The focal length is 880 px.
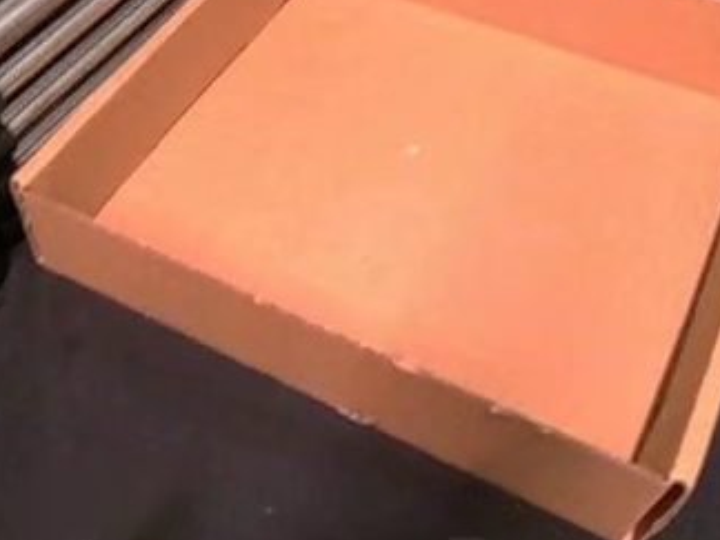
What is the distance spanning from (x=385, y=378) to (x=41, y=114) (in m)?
0.137

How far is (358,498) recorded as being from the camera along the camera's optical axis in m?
0.238

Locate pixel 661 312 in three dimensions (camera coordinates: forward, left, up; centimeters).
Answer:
(28.7, -9.3, -1.4)

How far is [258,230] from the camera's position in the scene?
296 mm

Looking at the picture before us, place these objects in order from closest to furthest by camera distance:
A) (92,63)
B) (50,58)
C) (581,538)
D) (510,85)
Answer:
1. (581,538)
2. (50,58)
3. (92,63)
4. (510,85)

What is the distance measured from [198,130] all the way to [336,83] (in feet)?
0.193

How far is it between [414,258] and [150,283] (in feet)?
0.291

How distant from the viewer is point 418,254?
295mm

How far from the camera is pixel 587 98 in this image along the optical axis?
1.148 ft

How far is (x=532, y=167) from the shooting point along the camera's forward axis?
1.063 ft

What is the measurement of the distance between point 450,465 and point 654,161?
0.149m

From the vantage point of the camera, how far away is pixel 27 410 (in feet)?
0.809

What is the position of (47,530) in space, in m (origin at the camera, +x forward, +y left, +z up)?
(0.224, 0.084, -0.070)

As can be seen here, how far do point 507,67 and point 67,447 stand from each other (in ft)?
0.740

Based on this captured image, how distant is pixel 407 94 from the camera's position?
1.134 ft

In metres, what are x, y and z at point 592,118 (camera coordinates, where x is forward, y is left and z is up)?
(0.343, -0.085, 0.056)

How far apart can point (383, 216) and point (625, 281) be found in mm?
81

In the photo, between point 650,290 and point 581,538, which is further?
point 650,290

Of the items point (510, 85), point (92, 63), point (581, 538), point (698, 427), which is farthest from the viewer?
point (510, 85)

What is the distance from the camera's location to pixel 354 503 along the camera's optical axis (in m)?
0.237

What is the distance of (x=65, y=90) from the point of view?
10.74 inches

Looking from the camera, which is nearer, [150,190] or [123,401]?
[123,401]

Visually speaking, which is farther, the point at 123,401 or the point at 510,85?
the point at 510,85
